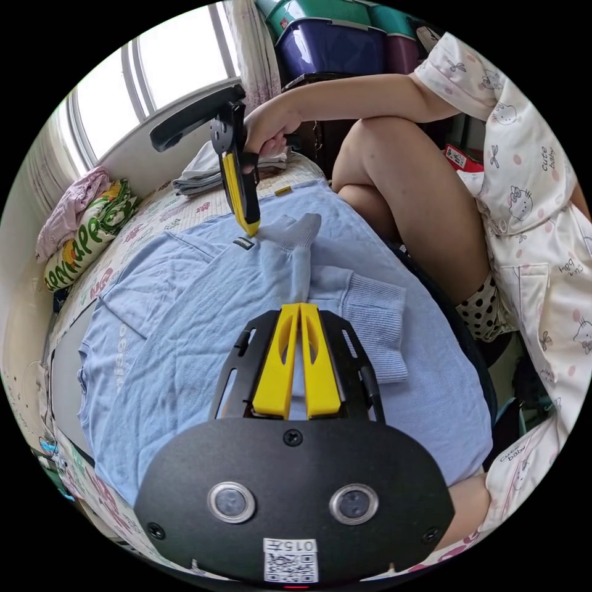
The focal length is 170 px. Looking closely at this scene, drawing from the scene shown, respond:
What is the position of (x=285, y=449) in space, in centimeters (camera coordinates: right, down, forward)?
(-0.4, 4.6, 4.2)

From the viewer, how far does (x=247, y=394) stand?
0.064 m

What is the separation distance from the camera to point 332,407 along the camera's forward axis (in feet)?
0.200

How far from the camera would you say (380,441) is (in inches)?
1.65

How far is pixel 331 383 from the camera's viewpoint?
70 millimetres

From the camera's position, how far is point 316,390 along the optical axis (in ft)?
0.222

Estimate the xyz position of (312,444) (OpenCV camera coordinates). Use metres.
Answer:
(0.004, 0.045, 0.043)

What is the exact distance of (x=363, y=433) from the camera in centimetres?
4.5

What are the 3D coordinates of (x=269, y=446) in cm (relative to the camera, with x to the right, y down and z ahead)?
(-1.0, 4.5, 4.2)

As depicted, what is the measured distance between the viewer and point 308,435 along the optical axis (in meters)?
0.046

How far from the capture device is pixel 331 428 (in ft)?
0.155

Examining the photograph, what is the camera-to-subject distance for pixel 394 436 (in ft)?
0.140
